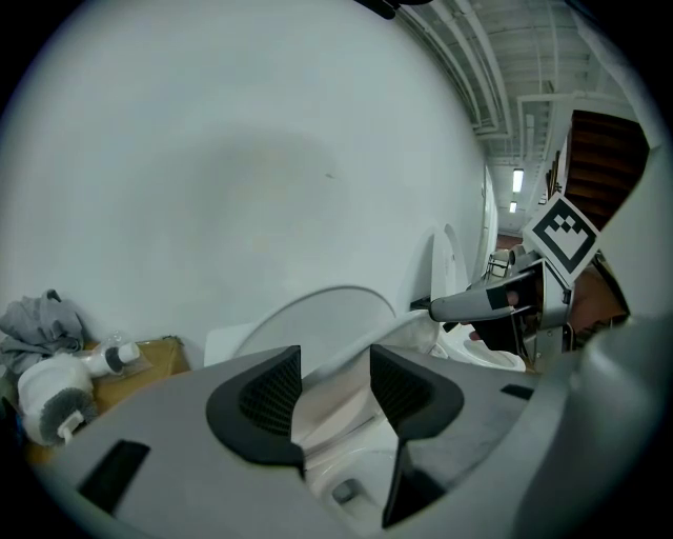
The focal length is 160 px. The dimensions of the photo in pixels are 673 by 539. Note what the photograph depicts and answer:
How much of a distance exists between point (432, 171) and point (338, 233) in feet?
2.377

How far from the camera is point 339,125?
37.0 cm

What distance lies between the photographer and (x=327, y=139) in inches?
14.32

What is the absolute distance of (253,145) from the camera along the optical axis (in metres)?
0.274

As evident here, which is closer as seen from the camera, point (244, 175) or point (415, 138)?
point (244, 175)

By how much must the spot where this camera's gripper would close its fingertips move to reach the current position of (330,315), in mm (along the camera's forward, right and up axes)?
(99, -14, -10)

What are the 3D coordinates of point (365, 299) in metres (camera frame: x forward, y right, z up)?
(0.245, 0.047, -0.049)

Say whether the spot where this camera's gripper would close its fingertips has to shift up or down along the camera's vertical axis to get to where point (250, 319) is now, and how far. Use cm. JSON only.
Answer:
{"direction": "down", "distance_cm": 7.3}

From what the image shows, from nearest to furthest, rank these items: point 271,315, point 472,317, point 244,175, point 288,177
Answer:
point 472,317 → point 271,315 → point 244,175 → point 288,177

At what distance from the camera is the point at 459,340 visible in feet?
2.050

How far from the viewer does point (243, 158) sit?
271 millimetres

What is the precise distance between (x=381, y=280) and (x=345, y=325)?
0.431 metres

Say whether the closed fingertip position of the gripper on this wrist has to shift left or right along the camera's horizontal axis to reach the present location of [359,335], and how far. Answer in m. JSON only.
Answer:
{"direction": "right", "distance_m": 0.030}

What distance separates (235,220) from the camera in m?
0.295

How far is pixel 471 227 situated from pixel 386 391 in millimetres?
2110

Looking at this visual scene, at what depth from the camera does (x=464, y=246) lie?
1.344 meters

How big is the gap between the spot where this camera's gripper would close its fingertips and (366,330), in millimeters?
157

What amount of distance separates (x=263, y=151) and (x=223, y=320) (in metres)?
0.399

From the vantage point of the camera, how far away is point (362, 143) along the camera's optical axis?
427mm

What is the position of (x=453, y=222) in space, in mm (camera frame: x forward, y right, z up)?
(1022, 898, 349)

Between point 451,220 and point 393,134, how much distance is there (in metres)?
0.814

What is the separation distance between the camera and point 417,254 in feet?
2.482

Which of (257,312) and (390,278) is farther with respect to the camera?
(390,278)

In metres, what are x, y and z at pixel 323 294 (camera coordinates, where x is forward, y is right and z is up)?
(0.200, -0.016, -0.033)

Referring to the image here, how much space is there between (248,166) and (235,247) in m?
0.179

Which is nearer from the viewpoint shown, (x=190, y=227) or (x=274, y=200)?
(x=190, y=227)

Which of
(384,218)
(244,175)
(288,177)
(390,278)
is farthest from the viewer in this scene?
(390,278)
